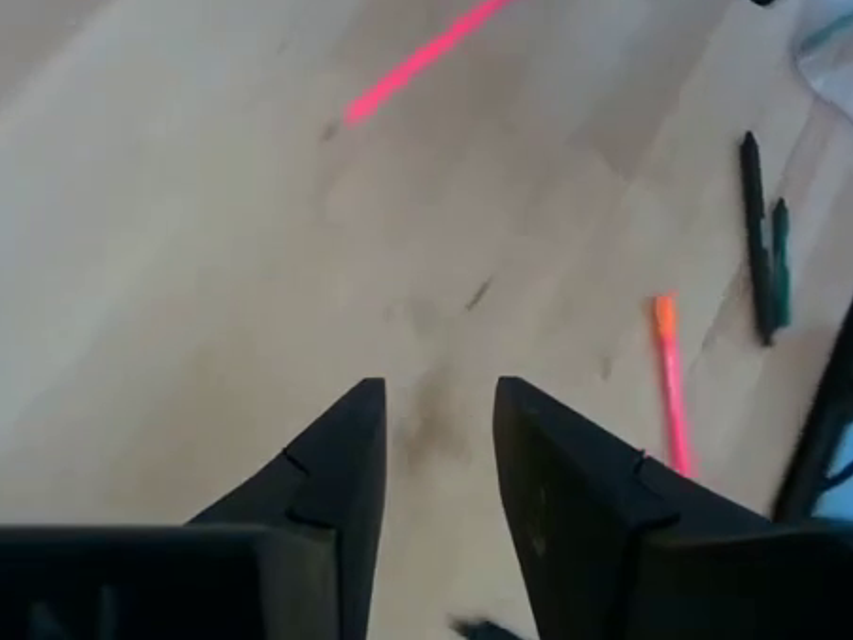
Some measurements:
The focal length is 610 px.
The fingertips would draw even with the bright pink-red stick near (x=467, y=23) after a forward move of 304 mm.
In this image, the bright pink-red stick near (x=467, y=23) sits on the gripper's right.
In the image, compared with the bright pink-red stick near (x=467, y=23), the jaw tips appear lower.
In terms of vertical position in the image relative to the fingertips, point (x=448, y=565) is further down.
